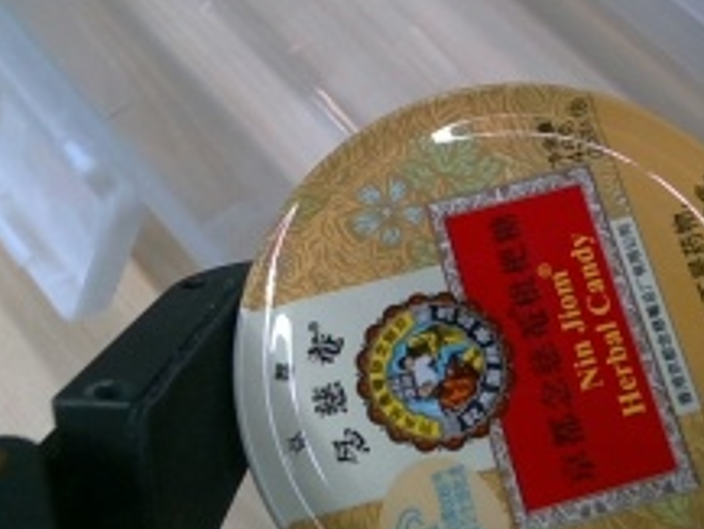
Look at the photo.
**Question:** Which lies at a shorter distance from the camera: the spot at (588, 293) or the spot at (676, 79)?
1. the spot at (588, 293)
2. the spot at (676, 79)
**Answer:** 1

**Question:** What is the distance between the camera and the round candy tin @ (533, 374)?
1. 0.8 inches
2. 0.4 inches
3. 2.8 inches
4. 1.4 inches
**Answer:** 3

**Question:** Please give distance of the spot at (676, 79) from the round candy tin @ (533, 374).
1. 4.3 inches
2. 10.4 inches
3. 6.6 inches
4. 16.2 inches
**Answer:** 2

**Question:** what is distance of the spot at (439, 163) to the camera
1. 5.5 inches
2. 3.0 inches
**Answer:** 2

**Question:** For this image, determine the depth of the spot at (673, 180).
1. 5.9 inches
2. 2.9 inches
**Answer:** 2

